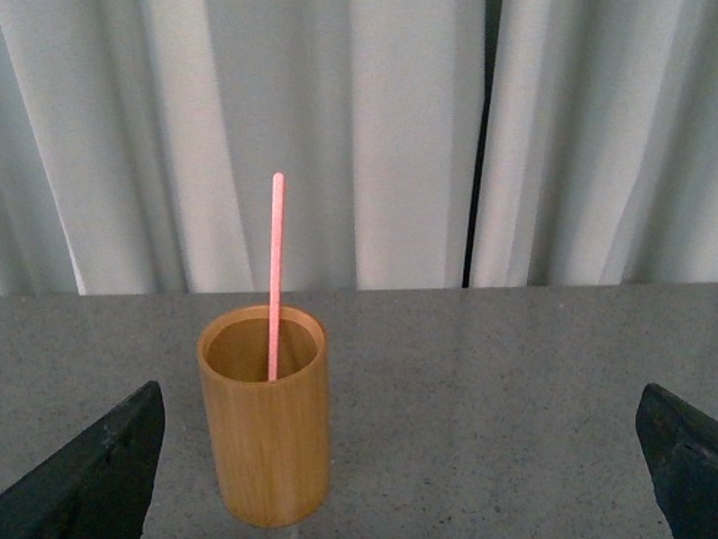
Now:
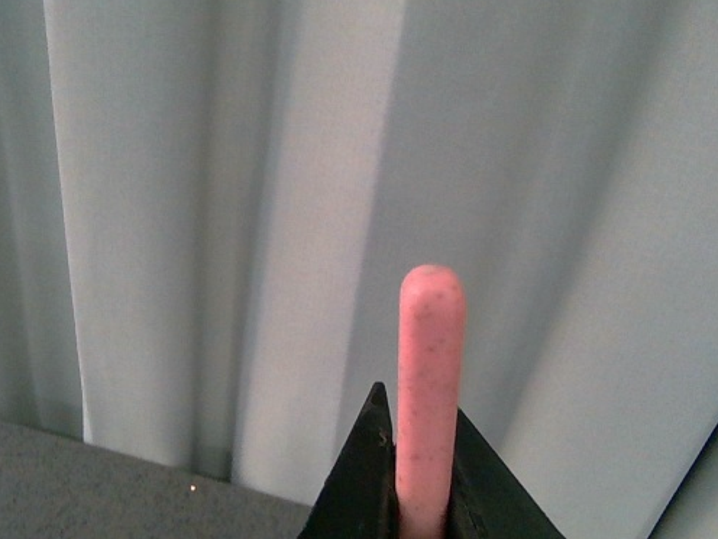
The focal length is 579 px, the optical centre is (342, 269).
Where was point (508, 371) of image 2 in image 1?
[341, 160]
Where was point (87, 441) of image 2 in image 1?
[81, 291]
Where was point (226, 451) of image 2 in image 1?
[180, 275]
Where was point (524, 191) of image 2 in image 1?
[308, 35]
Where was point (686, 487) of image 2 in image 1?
[470, 208]
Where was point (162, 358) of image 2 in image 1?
[119, 209]
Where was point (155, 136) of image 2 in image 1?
[78, 49]
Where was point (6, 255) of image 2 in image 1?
out of view
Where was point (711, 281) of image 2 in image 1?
[416, 56]
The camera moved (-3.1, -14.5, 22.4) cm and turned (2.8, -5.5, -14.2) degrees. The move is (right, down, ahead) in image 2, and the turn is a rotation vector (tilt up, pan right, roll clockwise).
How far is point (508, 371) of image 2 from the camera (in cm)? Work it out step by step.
In image 1: (341, 160)
Lens distortion: small
With the camera's turn undone = (341, 160) rotated by (-2.8, 5.5, 14.2) degrees = (419, 198)
Parallax in y = 198 - 371 = -173 px
Pixels from centre = 198 - 269 = -71 px
Depth = (focal length × move down - pixels from centre × move ahead) / parallax = (579 × (-14.5) - (-71) × 22.4) / (-173) = (-8395.5 - (-1590.4)) / (-173) = -6805.1 / (-173) = 39.3 cm
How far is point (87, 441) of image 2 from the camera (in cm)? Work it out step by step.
In image 1: (81, 291)
Lens distortion: small
With the camera's turn undone = (81, 291) rotated by (-2.8, 5.5, 14.2) degrees = (144, 262)
Parallax in y = 262 - 441 = -179 px
Pixels from centre = 262 - 269 = -7 px
Depth = (focal length × move down - pixels from centre × move ahead) / parallax = (579 × (-14.5) - (-7) × 22.4) / (-179) = (-8395.5 - (-156.8)) / (-179) = -8238.7 / (-179) = 46.0 cm
